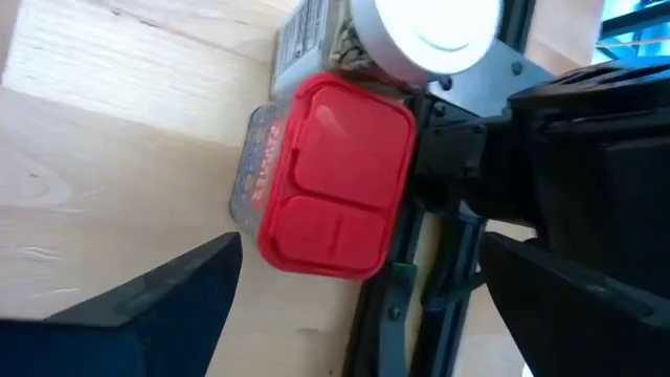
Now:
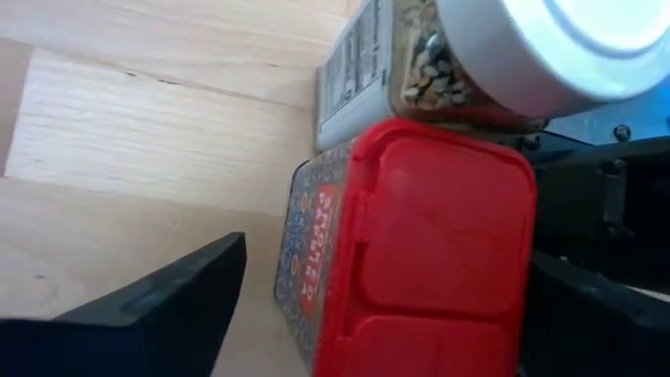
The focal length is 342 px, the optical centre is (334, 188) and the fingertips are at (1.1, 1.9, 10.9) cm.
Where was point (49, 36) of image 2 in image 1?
out of view
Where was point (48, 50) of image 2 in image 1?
out of view
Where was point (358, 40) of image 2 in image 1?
[307, 14]
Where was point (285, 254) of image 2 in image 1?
[240, 177]
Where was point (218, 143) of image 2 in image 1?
[191, 83]
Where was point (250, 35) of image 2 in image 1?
out of view
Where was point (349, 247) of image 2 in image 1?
[288, 152]
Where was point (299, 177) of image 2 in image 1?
[256, 117]
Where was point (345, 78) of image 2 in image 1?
[297, 41]
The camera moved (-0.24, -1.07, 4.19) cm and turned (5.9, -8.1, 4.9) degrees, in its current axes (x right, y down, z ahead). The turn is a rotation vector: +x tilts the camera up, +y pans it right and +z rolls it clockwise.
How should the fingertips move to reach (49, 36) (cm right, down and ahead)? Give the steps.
In image 1: out of view, so can't triangulate
Depth by eye ~ 12.3 cm
Right of the camera ~ -10.4 cm
Down from the camera ~ -5.5 cm
From the fingertips = (right, down, depth) - fingertips = (-10.4, -5.5, 12.3) - (1.1, 1.9, 10.9) = (-11.5, -7.4, 1.4) cm
Would the fingertips close on that exact spot? no
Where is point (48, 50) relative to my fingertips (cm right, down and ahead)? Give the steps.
In image 1: out of view, so can't triangulate
Depth by eye ~ 12.3 cm
Right of the camera = (x - centre x) * depth / focal length = (48 - 334) * 12.3 / 342 = -10.3 cm
Down from the camera = (y - centre y) * depth / focal length = (50 - 188) * 12.3 / 342 = -5.0 cm
From the fingertips = (right, down, depth) - fingertips = (-10.3, -5.0, 12.3) - (1.1, 1.9, 10.9) = (-11.4, -6.9, 1.4) cm
Would the fingertips close on that exact spot? no
